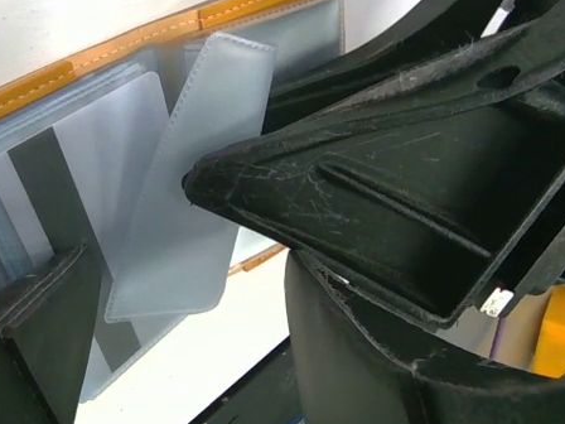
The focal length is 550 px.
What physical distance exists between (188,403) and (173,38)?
0.506ft

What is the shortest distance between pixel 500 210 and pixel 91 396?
0.133 meters

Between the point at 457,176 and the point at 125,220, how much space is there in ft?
0.301

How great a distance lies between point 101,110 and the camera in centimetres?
13.8

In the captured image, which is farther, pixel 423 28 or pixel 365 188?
pixel 423 28

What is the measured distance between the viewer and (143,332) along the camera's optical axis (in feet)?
0.586

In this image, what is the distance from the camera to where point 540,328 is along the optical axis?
0.837 meters

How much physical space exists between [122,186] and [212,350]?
0.108 m

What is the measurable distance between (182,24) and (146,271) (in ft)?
0.250

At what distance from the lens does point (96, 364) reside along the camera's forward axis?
0.165m

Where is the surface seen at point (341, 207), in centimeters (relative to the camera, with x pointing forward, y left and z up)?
(14.9, -1.5, 0.1)

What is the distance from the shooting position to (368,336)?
0.088 m

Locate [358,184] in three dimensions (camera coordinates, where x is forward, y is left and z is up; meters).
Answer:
(0.146, -0.019, 0.007)

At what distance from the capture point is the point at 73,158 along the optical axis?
13.6 cm

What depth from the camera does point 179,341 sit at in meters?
0.215

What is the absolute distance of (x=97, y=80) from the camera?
0.140 metres

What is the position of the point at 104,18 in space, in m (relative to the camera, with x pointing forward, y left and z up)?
(0.141, 0.048, 0.052)

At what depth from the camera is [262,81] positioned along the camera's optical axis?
0.525 ft

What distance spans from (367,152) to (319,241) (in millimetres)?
27

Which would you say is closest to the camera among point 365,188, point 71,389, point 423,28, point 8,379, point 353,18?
point 8,379

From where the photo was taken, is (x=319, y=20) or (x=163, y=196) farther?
(x=319, y=20)

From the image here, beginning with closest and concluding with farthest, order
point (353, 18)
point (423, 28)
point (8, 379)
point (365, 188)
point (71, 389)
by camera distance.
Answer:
point (8, 379) → point (71, 389) → point (365, 188) → point (423, 28) → point (353, 18)
